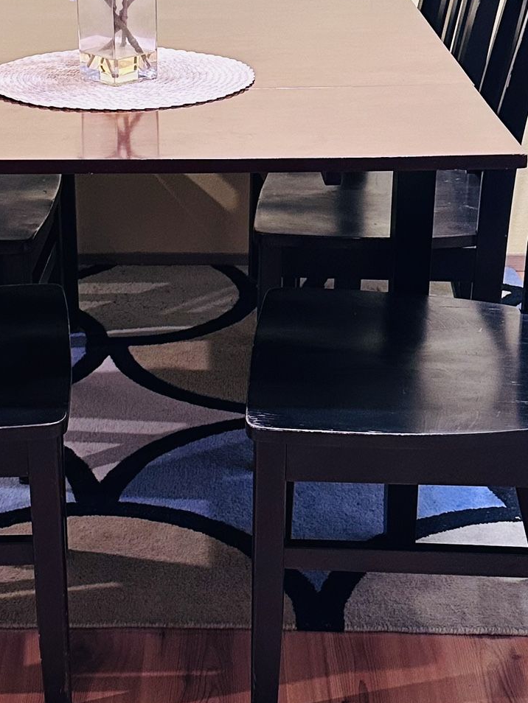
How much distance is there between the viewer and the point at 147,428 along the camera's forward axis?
2368 millimetres

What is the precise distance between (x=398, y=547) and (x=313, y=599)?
370mm

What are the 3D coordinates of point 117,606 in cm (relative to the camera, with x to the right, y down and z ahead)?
(-21, 37, 186)

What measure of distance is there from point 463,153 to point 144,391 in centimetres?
122

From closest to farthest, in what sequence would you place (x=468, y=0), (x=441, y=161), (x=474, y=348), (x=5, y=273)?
(x=441, y=161) < (x=474, y=348) < (x=5, y=273) < (x=468, y=0)

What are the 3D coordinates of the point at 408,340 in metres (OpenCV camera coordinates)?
(0.19, -0.01, 1.69)

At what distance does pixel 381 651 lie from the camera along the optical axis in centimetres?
180

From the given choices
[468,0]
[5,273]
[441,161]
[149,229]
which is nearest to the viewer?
[441,161]

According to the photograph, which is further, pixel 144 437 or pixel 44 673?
pixel 144 437

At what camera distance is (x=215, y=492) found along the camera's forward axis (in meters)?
2.17

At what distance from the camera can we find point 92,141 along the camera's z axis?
1.48 meters

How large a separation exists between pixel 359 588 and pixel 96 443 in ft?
2.03

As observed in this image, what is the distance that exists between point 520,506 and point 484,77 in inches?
29.9

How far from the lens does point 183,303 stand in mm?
2951

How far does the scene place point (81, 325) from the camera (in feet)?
9.20

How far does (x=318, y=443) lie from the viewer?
148cm

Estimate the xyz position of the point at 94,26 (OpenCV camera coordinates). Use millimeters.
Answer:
(-236, -456, 1755)

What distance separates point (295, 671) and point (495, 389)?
492 millimetres

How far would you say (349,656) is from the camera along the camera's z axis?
178 centimetres

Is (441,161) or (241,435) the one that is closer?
(441,161)

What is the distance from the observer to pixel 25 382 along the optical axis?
1.55 metres

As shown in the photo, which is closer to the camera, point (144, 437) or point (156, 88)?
point (156, 88)

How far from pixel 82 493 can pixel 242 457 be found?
30cm
